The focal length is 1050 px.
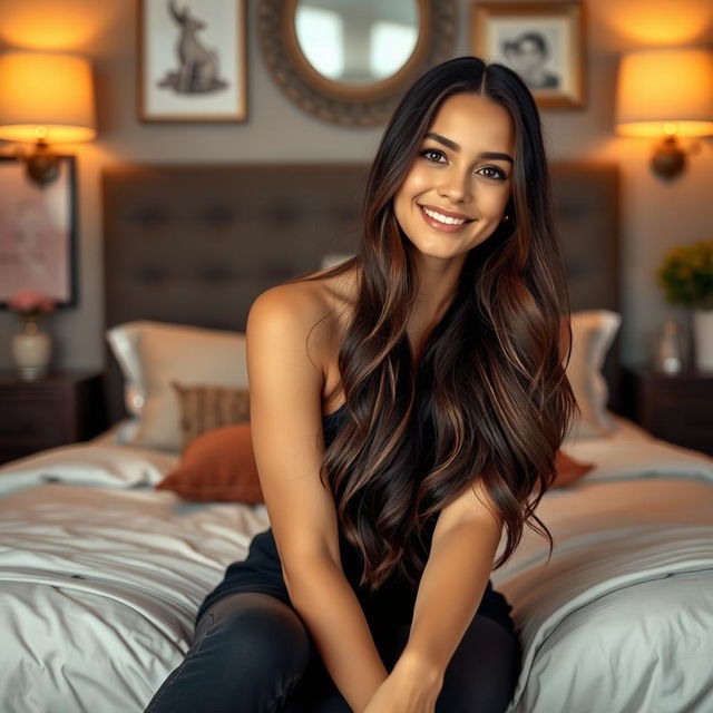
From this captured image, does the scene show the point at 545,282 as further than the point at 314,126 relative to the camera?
No

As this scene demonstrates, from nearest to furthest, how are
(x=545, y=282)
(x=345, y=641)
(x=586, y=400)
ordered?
(x=345, y=641), (x=545, y=282), (x=586, y=400)

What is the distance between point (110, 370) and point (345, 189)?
3.60ft

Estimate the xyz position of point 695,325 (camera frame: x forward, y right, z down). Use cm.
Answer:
(387, 125, -11)

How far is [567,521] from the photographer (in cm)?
235

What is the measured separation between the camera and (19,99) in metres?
3.69

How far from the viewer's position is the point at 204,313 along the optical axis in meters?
3.93

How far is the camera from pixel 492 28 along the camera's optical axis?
394 cm

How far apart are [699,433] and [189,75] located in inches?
89.1

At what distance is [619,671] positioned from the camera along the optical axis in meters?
1.59

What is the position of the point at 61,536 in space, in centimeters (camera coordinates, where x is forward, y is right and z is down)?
(221, -62, 38)

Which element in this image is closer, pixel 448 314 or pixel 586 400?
pixel 448 314

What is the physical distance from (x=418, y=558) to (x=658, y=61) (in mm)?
2607

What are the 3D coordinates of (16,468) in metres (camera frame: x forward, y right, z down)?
(2.84, -0.92, 0.30)

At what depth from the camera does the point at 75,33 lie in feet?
13.1

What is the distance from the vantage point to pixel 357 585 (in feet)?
5.59

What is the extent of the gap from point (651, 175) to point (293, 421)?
2.80 metres

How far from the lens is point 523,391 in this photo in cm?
178

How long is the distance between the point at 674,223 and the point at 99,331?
7.39 ft

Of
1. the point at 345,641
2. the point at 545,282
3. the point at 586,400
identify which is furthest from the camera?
the point at 586,400

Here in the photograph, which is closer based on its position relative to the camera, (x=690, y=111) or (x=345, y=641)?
(x=345, y=641)

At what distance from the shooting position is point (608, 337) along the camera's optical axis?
3.68 m

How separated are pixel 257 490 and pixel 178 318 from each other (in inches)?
55.9
